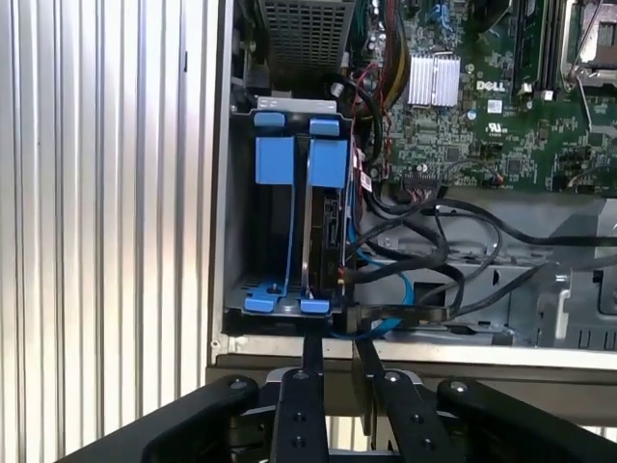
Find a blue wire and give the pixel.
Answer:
[408,293]

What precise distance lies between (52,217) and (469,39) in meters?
0.427

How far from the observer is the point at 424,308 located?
0.192 m

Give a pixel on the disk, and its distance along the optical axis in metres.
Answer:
[328,227], 0.213 metres

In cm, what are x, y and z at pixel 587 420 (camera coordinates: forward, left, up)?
(21.2, -15.7, -10.3)

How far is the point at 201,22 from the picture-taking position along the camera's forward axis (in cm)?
36.5

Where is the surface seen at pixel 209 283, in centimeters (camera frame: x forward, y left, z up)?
(20.9, 5.4, -2.5)

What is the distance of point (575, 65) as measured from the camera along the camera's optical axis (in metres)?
0.344

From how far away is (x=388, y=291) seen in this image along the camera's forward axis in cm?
27.8

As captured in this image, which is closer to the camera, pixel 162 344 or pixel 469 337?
pixel 469 337

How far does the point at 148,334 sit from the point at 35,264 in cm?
13.0

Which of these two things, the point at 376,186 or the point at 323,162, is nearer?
the point at 323,162

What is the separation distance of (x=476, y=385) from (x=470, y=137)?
0.988ft

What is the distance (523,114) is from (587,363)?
0.773ft

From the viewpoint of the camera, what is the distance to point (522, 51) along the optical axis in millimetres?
338

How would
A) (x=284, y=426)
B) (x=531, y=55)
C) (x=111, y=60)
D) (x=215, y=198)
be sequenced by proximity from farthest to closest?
1. (x=111, y=60)
2. (x=531, y=55)
3. (x=215, y=198)
4. (x=284, y=426)

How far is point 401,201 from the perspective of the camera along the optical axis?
35.8 cm

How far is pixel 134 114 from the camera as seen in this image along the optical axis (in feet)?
1.196

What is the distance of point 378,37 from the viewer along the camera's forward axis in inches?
13.48
